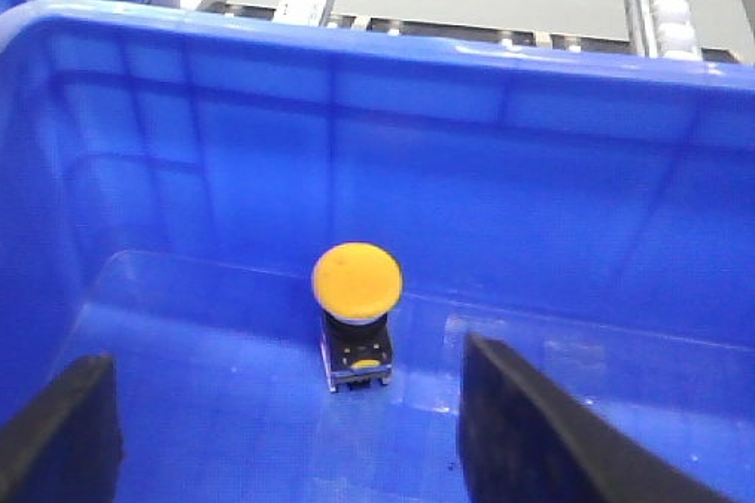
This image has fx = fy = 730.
Q1. If I poke the blue crate @ column 124, row 179 on its right side, will it slide toward the centre of the photo?
A1. no

Q2. If the hand sits mid-frame, which side of it, left or right, has less room to spare because of the blue crate @ column 124, row 179?
A2. left

